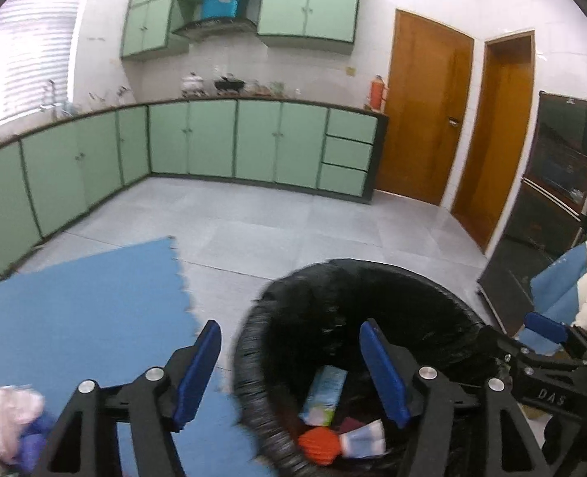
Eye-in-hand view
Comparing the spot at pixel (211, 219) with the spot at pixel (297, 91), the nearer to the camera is the spot at pixel (211, 219).
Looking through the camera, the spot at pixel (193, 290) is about ninety-nine centimetres away.
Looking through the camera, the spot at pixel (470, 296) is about one hundred thirteen centimetres away.
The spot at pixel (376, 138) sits one hundred seventy-four centimetres from the camera.
